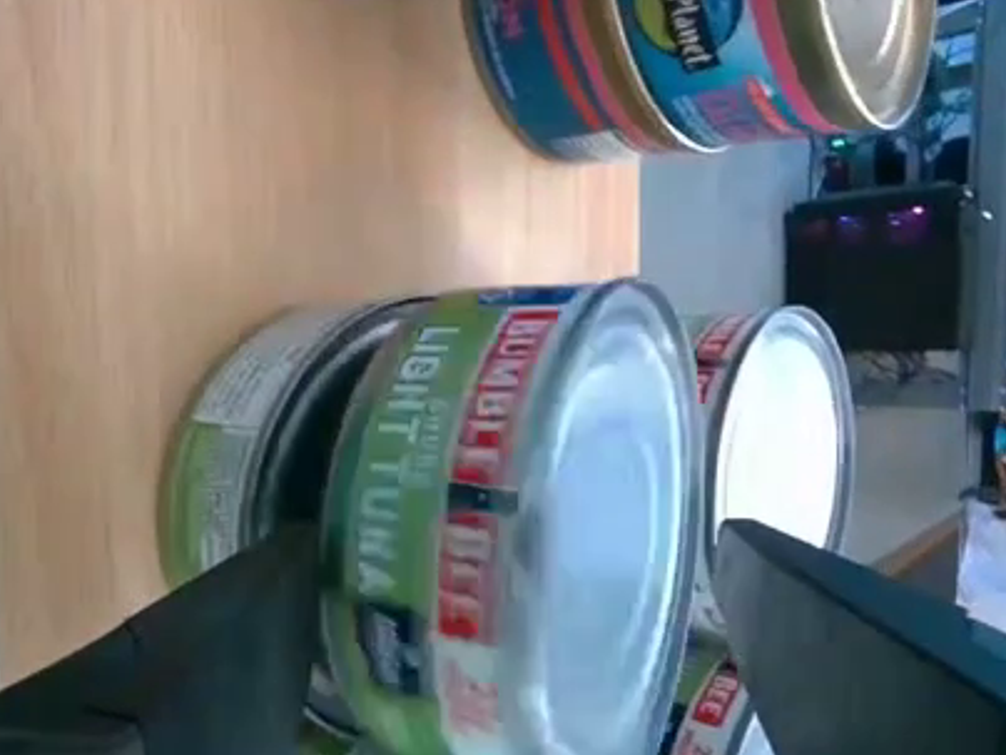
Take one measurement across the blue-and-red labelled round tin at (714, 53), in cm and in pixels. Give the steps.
Physical size: about 3.1 cm
Edges: (645, 84), (779, 24)
Size in pixels = sqrt((779 - 645)^2 + (84 - 24)^2) = 147 px
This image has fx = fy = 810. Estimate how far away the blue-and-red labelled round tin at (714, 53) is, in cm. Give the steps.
Depth = focal length * physical size / size in pixels = 810 * 3.1 / 147 = 17.1 cm
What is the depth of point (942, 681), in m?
0.06
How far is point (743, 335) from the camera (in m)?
0.19
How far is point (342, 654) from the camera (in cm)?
12.2
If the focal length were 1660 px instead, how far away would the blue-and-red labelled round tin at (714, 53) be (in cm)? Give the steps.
Depth = focal length * physical size / size in pixels = 1660 * 3.1 / 147 = 35.0 cm
